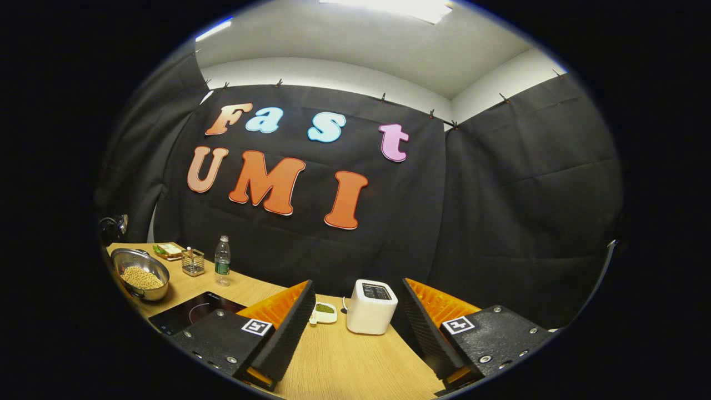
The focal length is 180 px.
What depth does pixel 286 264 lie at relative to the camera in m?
0.711

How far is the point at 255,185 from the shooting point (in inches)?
26.96

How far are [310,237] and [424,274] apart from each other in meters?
0.605

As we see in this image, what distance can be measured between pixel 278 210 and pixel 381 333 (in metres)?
0.692

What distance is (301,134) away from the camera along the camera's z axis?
73.9 cm

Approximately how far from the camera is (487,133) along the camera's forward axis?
2.249 feet

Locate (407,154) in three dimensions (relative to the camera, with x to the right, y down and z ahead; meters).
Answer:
(0.252, -0.281, 0.834)

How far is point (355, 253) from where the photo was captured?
0.770m

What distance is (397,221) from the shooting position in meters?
0.804

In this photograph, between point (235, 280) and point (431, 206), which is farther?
point (431, 206)

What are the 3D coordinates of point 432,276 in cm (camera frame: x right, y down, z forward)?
(39.4, 42.8, 79.2)

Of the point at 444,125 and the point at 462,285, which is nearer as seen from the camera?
the point at 462,285

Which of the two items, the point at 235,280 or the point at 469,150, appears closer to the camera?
the point at 235,280

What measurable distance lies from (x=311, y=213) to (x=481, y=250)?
77.3cm

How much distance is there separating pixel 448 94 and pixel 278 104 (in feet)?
5.704

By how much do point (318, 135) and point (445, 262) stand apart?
922 mm

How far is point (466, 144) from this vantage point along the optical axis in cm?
82.7

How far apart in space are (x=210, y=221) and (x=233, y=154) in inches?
15.25

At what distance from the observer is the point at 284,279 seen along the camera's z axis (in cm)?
70.5

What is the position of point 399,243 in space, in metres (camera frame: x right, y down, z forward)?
(0.197, 0.209, 0.798)

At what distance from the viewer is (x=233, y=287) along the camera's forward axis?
1.628 ft
